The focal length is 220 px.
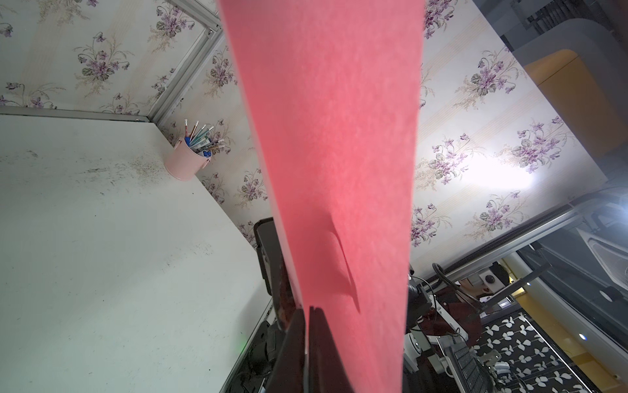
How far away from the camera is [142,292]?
46.1 centimetres

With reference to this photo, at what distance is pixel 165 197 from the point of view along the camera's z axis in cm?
64.3

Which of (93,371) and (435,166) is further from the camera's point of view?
(435,166)

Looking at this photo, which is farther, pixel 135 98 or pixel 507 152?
pixel 135 98

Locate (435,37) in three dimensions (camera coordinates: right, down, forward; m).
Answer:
(0.344, -0.401, 0.603)

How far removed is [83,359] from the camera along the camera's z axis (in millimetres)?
348

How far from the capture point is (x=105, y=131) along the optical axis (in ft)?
2.011

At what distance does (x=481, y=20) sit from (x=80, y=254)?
1.039m

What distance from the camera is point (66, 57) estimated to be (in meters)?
0.502

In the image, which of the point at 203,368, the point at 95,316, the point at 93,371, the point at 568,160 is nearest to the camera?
the point at 93,371

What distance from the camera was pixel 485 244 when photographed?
2.216ft

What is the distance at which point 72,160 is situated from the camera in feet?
1.646

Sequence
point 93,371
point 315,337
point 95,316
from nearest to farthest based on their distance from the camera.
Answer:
point 315,337 < point 93,371 < point 95,316

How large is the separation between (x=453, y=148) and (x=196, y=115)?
2.838 ft

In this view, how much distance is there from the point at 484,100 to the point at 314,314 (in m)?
0.760

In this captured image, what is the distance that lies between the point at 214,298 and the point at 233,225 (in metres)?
0.265

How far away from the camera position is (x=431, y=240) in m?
0.716

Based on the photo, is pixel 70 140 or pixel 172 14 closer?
pixel 70 140

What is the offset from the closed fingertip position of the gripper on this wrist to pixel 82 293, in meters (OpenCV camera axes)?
(-0.405, 0.116, 0.295)

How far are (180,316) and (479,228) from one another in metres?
0.844

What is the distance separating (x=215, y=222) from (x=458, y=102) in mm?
814

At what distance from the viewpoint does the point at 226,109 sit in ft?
2.552

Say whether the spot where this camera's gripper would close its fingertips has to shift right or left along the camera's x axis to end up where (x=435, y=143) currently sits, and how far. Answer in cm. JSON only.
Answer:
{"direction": "right", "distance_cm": 37.3}

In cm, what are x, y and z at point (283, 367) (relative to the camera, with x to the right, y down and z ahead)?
(-0.8, 4.8, 6.4)

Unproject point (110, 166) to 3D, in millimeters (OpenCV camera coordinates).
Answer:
(-514, -67, 565)

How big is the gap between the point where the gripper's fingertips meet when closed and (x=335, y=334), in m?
0.013

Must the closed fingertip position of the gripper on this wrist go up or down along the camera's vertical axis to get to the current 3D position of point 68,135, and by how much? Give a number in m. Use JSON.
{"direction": "up", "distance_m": 0.181}
